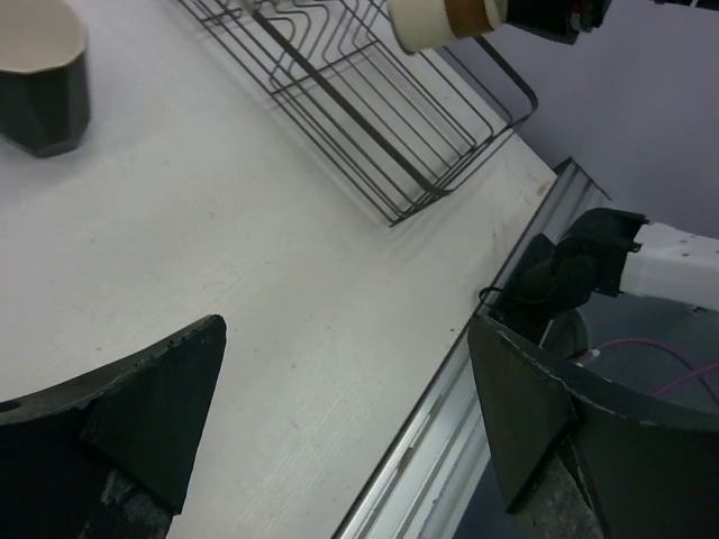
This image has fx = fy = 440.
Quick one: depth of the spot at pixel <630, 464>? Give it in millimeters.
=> Approx. 66 millimeters
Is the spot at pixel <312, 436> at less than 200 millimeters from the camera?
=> Nope
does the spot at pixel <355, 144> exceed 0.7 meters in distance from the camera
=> Nope
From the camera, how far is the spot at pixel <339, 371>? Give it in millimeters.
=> Approx. 410 millimeters
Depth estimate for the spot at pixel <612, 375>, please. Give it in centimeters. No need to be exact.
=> Approx. 57 centimeters
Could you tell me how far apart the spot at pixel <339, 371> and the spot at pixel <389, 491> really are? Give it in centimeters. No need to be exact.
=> Approx. 11 centimeters
